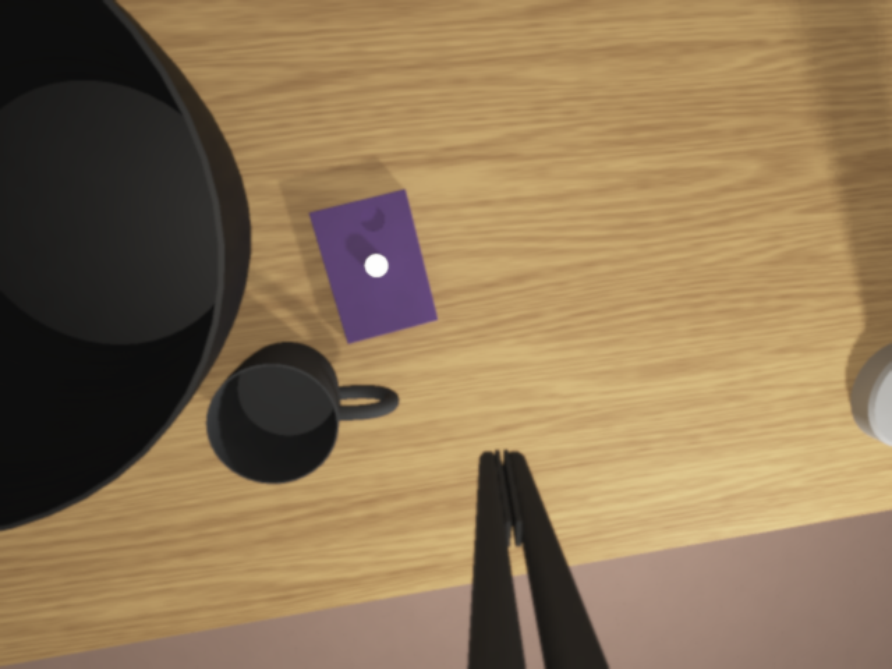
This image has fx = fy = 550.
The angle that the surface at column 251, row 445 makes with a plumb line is 3 deg.
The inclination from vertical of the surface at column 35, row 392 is 12 deg.
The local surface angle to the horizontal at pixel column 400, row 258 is 0 deg.
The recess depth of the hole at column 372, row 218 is 0.3 cm.
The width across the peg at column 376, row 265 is 1.4 cm.
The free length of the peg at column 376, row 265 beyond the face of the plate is 0.8 cm.
